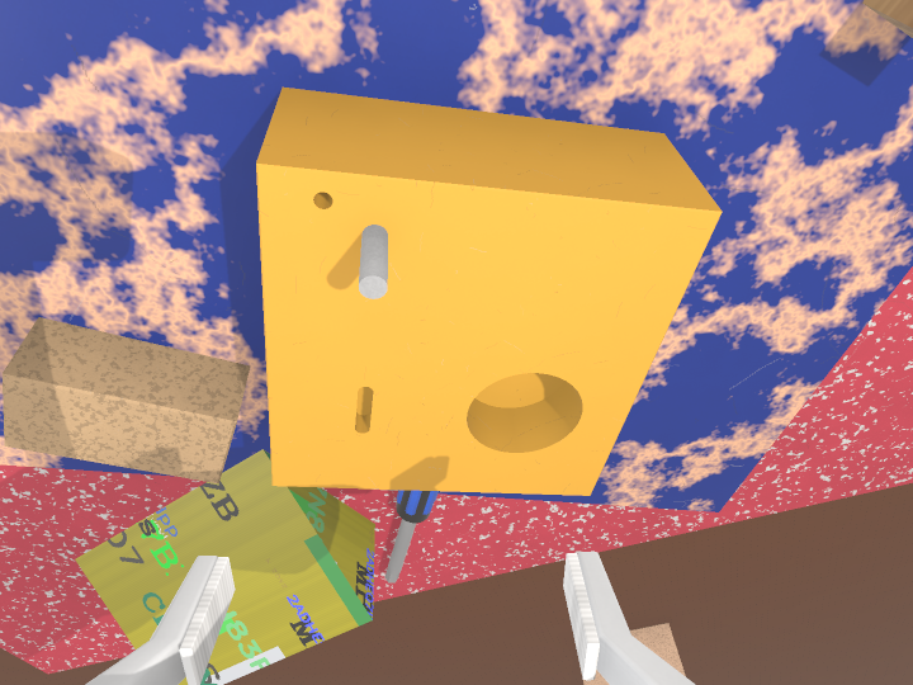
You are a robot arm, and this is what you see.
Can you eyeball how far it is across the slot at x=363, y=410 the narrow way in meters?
roughly 0.005 m
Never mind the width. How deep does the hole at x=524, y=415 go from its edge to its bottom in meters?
roughly 0.022 m
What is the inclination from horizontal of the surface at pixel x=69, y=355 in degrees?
roughly 90 degrees
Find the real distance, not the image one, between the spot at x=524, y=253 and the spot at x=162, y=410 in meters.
roughly 0.143 m
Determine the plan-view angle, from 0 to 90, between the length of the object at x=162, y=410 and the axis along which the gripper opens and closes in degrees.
roughly 22 degrees
